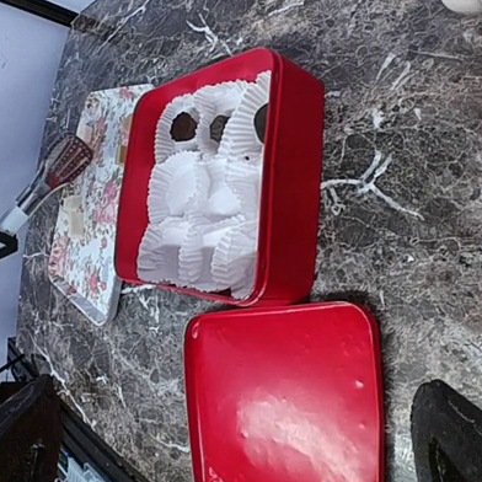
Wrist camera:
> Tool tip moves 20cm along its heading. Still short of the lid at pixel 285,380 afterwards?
No.
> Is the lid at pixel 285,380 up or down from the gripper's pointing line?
Down.
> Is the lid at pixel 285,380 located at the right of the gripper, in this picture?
Yes.
